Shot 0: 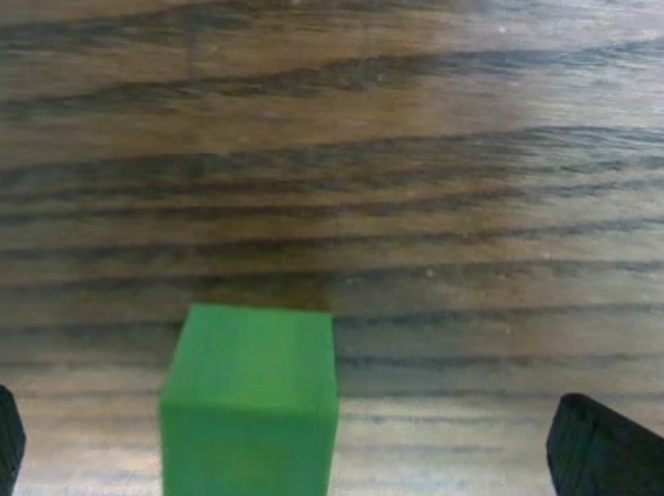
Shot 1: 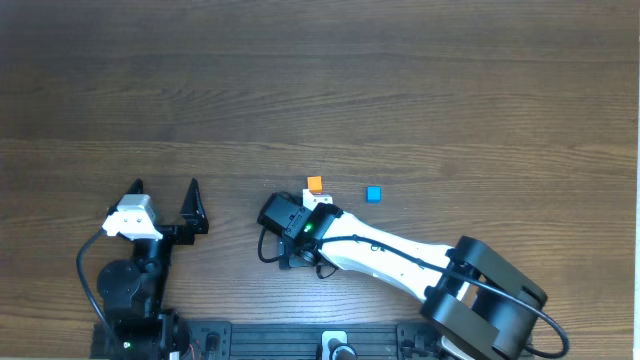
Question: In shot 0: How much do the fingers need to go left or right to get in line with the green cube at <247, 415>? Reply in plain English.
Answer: To line the gripper up with the green cube at <247, 415>, it needs to move 0.5cm to the left.

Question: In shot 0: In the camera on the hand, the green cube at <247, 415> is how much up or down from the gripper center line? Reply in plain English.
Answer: In the end effector frame, the vertical misalignment between the approach axis and the green cube at <247, 415> is 1.6cm up.

